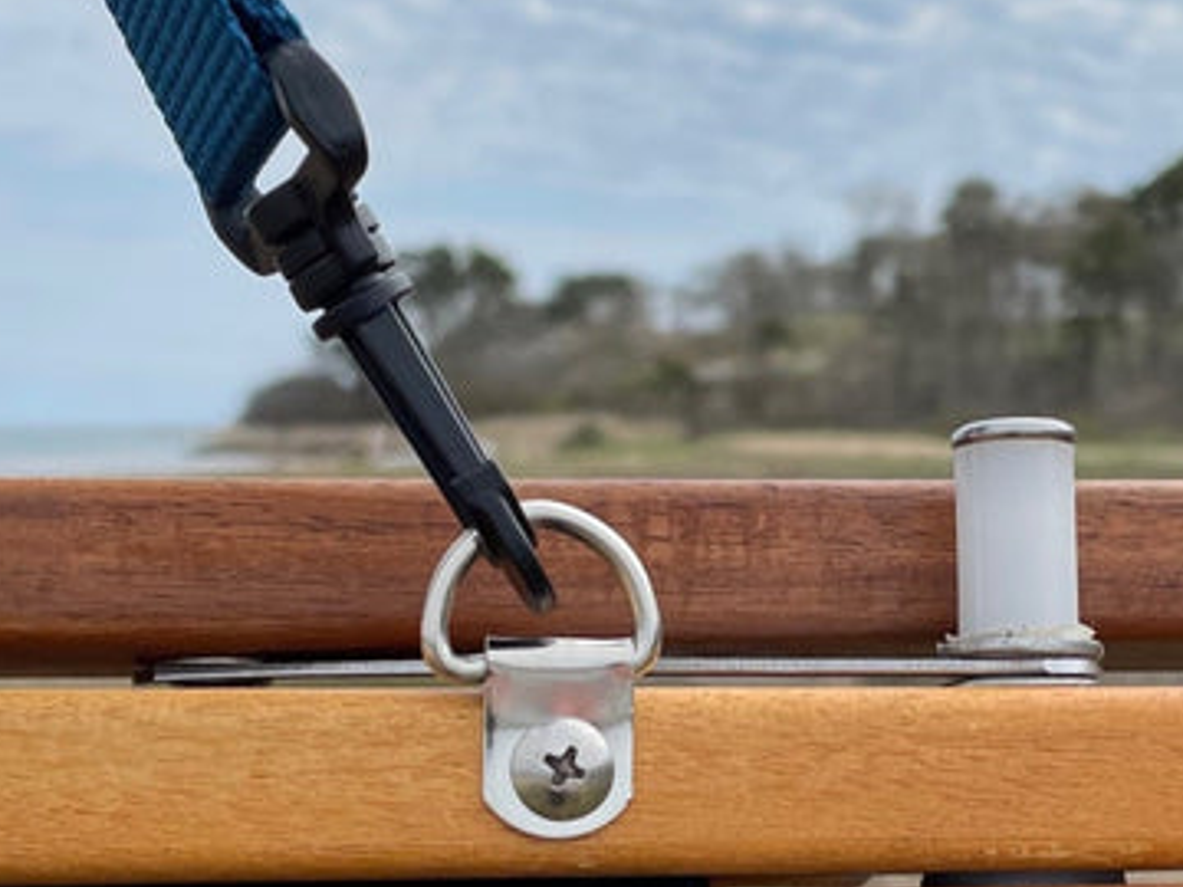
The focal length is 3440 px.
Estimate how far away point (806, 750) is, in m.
0.357
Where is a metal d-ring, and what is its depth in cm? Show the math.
Location: (566, 527)
Edges: (425, 612), (645, 573)
Apparent size = √((645 - 425)² + (612 - 573)²) = 223 px
Physical size ≈ 2.3 cm
Depth = focal length · physical size / apparent size = 3440 · 2.3 / 223 = 35.5 cm
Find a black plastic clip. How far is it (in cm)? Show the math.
Location: (372, 303)
Edges: (267, 60), (537, 606)
Apparent size = √((537 - 267)² + (606 - 60)²) = 609 px
Physical size ≈ 6.5 cm
Depth = focal length · physical size / apparent size = 3440 · 6.5 / 609 = 36.7 cm
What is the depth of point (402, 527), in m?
0.388
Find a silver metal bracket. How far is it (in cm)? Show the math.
Location: (553, 691)
Edges: (543, 500), (560, 836)
Apparent size = √((560 - 543)² + (836 - 500)²) = 336 px
Physical size ≈ 3.5 cm
Depth = focal length · physical size / apparent size = 3440 · 3.5 / 336 = 35.8 cm
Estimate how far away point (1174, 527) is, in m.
0.404
